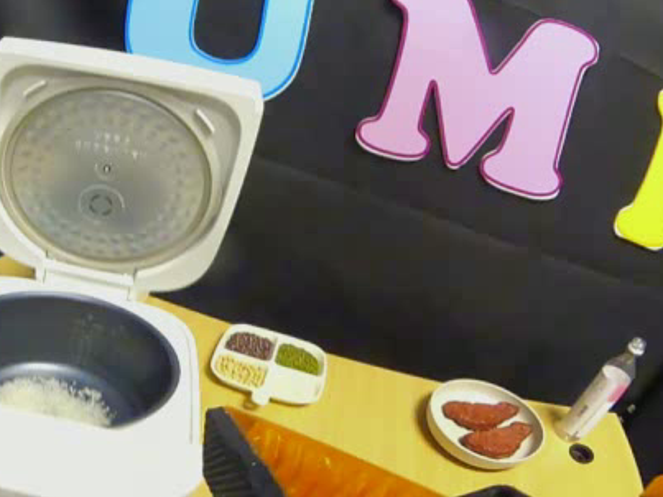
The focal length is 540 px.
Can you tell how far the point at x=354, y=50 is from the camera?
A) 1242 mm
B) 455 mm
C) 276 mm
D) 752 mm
D)
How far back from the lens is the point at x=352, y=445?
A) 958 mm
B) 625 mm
B)
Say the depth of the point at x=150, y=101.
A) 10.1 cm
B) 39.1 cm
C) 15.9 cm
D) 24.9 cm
B)
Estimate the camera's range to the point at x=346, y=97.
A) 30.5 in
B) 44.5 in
A)
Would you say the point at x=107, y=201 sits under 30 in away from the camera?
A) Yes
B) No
A)
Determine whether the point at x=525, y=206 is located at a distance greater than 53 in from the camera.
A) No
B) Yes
A)
